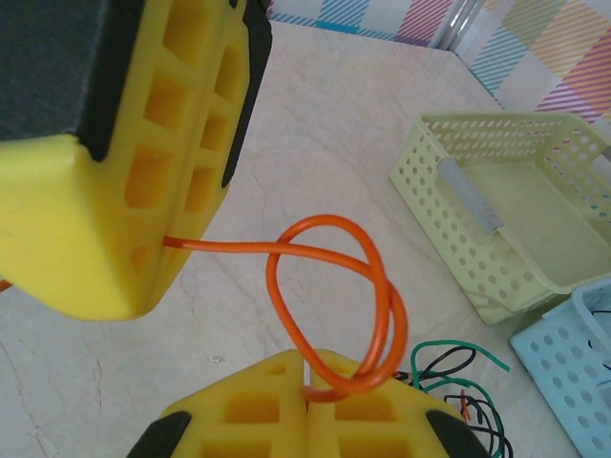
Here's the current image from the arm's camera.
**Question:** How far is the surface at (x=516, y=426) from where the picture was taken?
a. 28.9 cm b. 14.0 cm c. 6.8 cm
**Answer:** a

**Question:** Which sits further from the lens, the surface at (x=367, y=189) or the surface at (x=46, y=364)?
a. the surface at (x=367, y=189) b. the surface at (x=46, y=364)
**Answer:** a

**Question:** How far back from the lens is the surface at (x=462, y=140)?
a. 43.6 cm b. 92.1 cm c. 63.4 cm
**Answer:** a

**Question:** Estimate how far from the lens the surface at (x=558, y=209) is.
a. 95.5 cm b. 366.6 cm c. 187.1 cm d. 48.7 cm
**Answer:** d

